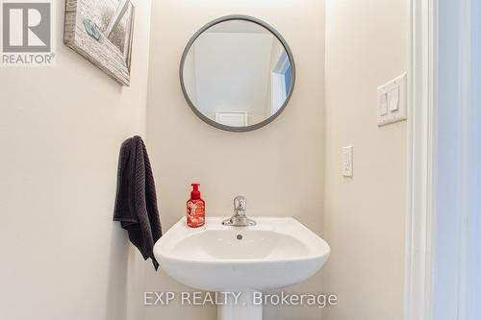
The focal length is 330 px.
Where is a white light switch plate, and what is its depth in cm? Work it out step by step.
Location: (392, 101)
Edges: (384, 125), (403, 74)
Size in the image = √((403 − 384)² + (125 − 74)²) = 54 px
Physical size ≈ 14.2 cm
Distance from the camera = focal length × physical size ÷ size in the image = 330 × 14.2 ÷ 54 = 86.8 cm
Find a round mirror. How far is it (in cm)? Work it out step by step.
Location: (238, 73)
Edges: (213, 21), (262, 126)
Size in the image = √((262 − 213)² + (126 − 21)²) = 116 px
Physical size ≈ 49.0 cm
Distance from the camera = focal length × physical size ÷ size in the image = 330 × 49.0 ÷ 116 = 139.4 cm
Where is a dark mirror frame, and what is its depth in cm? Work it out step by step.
Location: (189, 48)
Edges: (237, 14), (238, 132)
Size in the image = √((238 − 237)² + (132 − 14)²) = 118 px
Physical size ≈ 49.4 cm
Distance from the camera = focal length × physical size ÷ size in the image = 330 × 49.4 ÷ 118 = 138.2 cm
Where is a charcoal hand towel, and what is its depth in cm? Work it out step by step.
Location: (138, 198)
Edges: (129, 138), (155, 269)
Size in the image = √((155 − 129)² + (269 − 138)²) = 134 px
Physical size ≈ 45.3 cm
Distance from the camera = focal length × physical size ÷ size in the image = 330 × 45.3 ÷ 134 = 111.6 cm
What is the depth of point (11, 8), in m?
0.714
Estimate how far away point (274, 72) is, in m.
1.384
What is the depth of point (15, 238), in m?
0.691
